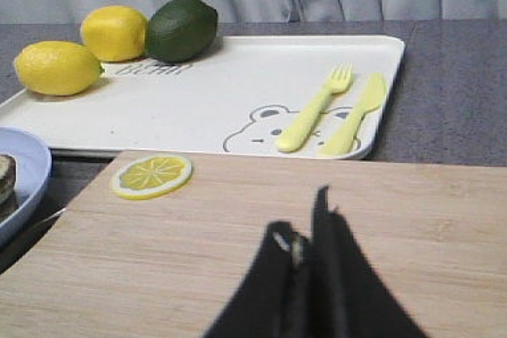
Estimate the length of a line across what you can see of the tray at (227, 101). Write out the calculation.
True size ≈ 35.1 cm
Edge pixels: (9, 99), (357, 95)
Size in pixels = √((357 - 9)² + (99 - 95)²) = 348 px
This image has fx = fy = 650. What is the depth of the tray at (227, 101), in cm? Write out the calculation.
Depth = focal length × true size / size in pixels = 650 × 35.1 / 348 = 65.6 cm
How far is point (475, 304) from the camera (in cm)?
33.1
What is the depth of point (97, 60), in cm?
69.2
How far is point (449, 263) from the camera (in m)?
0.36
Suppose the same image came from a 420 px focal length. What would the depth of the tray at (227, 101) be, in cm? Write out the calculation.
Depth = focal length × true size / size in pixels = 420 × 35.1 / 348 = 42.4 cm
